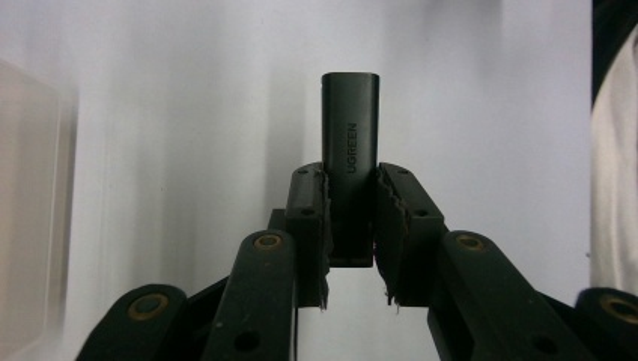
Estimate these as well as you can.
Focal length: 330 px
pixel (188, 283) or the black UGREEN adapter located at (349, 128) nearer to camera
Looking at pixel (188, 283) and the black UGREEN adapter located at (349, 128), what sits nearer the lens is the black UGREEN adapter located at (349, 128).
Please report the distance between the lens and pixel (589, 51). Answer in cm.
Pixel (589, 51) has a depth from the camera of 18.1 centimeters.
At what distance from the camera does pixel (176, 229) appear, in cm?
Pixel (176, 229) lies at roughly 16.8 centimeters from the camera.
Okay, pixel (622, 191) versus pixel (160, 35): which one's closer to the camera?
The nearer to the camera, of pixel (622, 191) and pixel (160, 35), is pixel (160, 35).
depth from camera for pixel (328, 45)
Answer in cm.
Relative to the camera, pixel (328, 45) sits at a depth of 17.6 centimeters.
